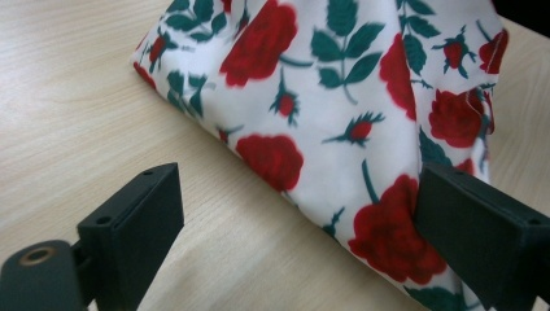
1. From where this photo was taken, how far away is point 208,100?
Roughly 5.1 inches from the viewpoint.
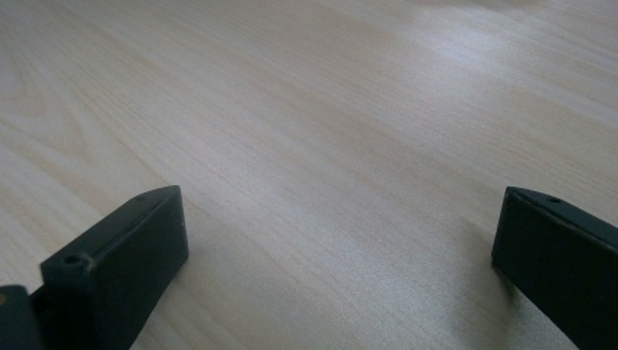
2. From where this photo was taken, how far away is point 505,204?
Roughly 3.1 inches from the viewpoint.
